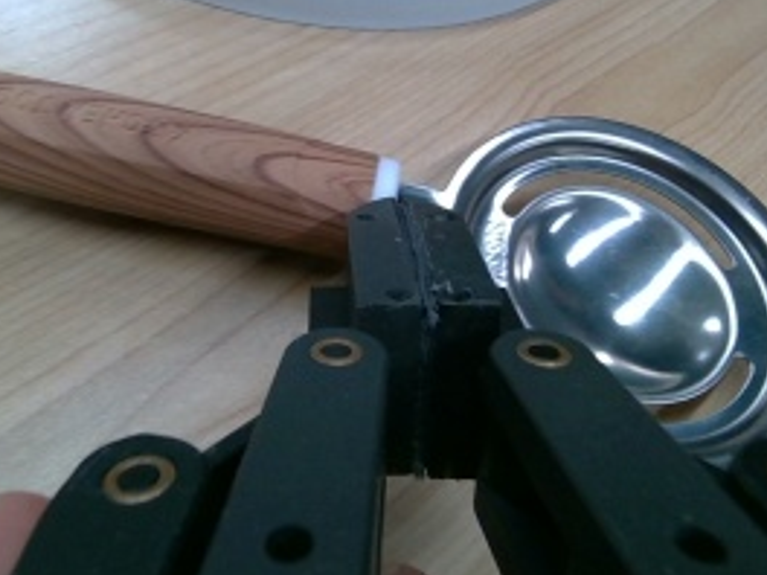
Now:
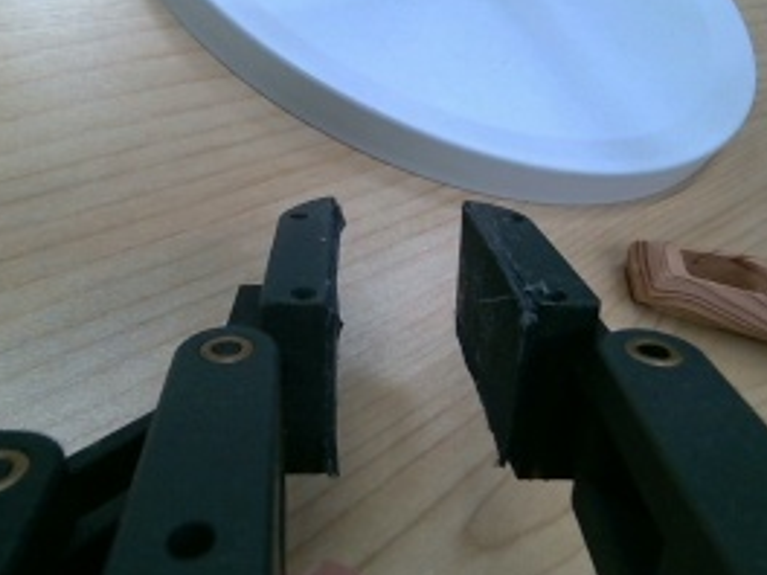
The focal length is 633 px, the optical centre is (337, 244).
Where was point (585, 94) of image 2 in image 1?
out of view
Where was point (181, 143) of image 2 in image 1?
[48, 23]
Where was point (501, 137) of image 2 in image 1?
out of view
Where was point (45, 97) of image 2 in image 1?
out of view
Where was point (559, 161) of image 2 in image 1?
out of view
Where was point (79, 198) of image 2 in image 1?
out of view
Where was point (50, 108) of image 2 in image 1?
out of view
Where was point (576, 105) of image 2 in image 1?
out of view
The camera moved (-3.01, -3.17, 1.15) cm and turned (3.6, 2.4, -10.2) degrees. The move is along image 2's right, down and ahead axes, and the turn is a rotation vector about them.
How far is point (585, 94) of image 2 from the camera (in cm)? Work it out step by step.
Match in image 1: out of view, so can't triangulate
Depth: about 16.9 cm
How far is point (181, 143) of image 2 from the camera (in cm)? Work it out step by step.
Match in image 1: (48, 23)
Lens distortion: small
Without the rotation = (48, 23) rotated by (-3.6, -2.4, 10.2) degrees = (63, 13)
Shift in y = 13 - 143 = -130 px
Pixels from centre = 13 - 244 = -231 px
Depth = (focal length * move down - pixels from centre * move ahead) / shift = (633 * (-3.17) - (-231) * 1.15) / (-130) = (-2006.61 - (-265.65)) / (-130) = -1740.96 / (-130) = 13.4 cm
